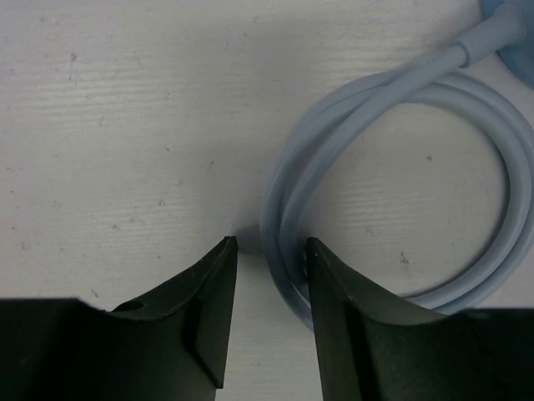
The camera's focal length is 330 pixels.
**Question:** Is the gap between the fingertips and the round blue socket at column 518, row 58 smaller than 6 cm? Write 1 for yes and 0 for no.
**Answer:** 0

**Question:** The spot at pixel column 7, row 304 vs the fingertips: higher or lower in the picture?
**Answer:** lower

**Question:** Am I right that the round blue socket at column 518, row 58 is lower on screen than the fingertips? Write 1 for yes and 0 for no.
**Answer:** 0

